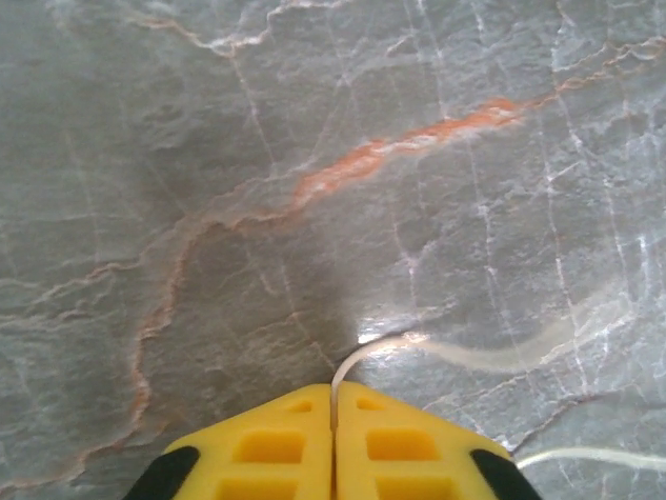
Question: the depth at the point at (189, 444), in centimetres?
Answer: 6.6 cm or so.

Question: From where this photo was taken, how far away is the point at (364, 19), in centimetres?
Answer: 7.9 cm from the camera.

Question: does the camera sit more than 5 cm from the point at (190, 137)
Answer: Yes

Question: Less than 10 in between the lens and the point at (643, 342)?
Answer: Yes

